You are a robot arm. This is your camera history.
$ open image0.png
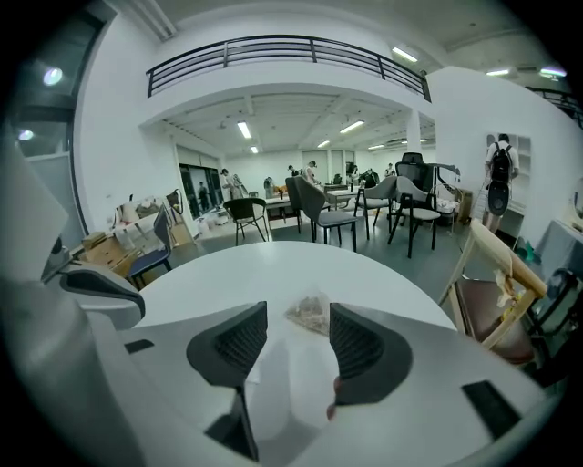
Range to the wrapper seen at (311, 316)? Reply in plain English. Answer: Depth: 0.15 meters.
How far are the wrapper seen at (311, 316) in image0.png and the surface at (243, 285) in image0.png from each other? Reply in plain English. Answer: Estimated: 0.12 meters.
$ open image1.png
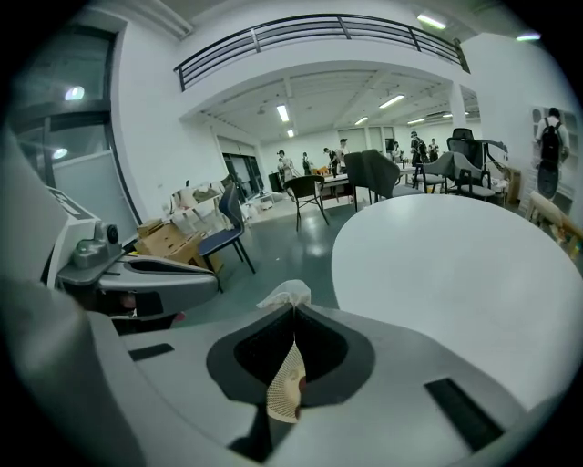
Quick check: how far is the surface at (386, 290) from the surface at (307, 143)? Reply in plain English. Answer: Around 6.28 meters.
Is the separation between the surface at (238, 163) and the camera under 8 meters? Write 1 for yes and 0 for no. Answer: 1
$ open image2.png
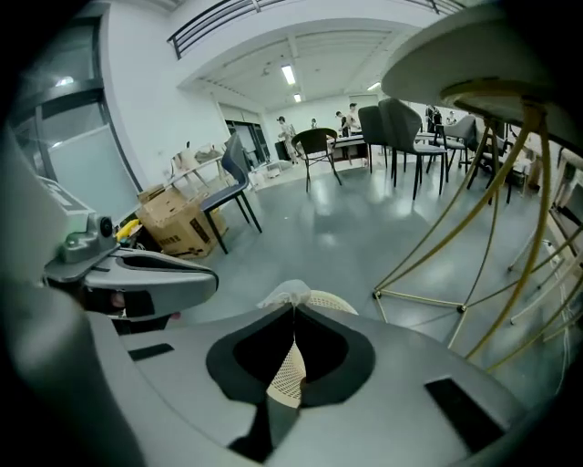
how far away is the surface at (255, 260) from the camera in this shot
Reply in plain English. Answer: 0.97 meters.
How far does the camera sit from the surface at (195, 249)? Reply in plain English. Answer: About 1.14 meters from the camera.
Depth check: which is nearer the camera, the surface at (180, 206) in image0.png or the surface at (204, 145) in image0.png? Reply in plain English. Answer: The surface at (180, 206) in image0.png is in front.
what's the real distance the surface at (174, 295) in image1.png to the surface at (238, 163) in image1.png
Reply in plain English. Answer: Just about 5.42 meters.
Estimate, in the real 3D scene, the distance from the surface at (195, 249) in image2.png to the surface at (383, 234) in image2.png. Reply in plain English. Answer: I get 1.55 meters.
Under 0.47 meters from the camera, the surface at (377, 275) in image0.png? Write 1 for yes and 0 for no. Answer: 1
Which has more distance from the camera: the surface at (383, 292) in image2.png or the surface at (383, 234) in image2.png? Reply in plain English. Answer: The surface at (383, 234) in image2.png, by depth.
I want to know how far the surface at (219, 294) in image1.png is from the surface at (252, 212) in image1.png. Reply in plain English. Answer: Estimated: 2.58 meters.
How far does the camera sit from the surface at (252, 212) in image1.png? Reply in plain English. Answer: It's roughly 3.43 meters from the lens.
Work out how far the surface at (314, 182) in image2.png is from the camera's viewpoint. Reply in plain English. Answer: I'd estimate 1.93 meters.
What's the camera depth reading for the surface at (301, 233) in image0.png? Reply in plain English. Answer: It's roughly 2.16 meters from the lens.
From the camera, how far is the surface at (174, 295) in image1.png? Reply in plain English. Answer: Maybe 0.09 meters.
